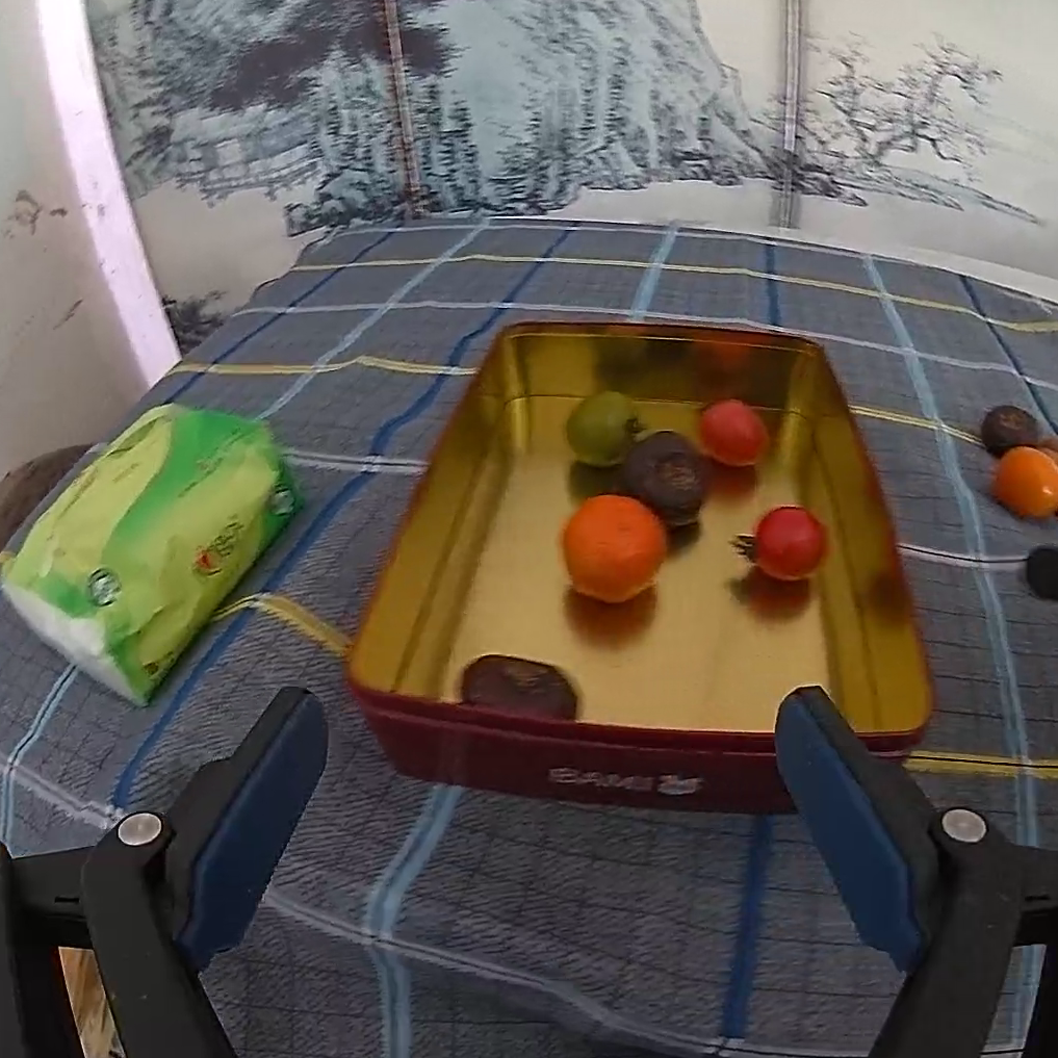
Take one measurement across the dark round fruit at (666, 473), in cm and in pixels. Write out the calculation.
Actual span ~ 3.9 cm
Edge pixels: (633, 447), (703, 502)
Span in the image = sqrt((703 - 633)**2 + (502 - 447)**2) = 89 px
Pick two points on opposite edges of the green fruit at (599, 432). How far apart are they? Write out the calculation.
Actual span ~ 3.7 cm
Edge pixels: (583, 462), (621, 394)
Span in the image = sqrt((621 - 583)**2 + (462 - 394)**2) = 78 px
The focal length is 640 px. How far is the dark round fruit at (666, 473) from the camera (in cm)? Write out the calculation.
Distance = focal length * actual span / span in the image = 640 * 3.9 / 89 = 28.0 cm
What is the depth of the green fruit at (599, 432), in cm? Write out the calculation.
Distance = focal length * actual span / span in the image = 640 * 3.7 / 78 = 30.4 cm
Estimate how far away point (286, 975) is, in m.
0.16
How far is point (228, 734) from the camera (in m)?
0.19
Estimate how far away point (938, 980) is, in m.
0.04
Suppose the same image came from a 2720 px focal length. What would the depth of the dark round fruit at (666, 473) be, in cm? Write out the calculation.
Distance = focal length * actual span / span in the image = 2720 * 3.9 / 89 = 119.2 cm
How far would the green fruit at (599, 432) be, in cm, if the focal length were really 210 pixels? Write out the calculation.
Distance = focal length * actual span / span in the image = 210 * 3.7 / 78 = 10.0 cm
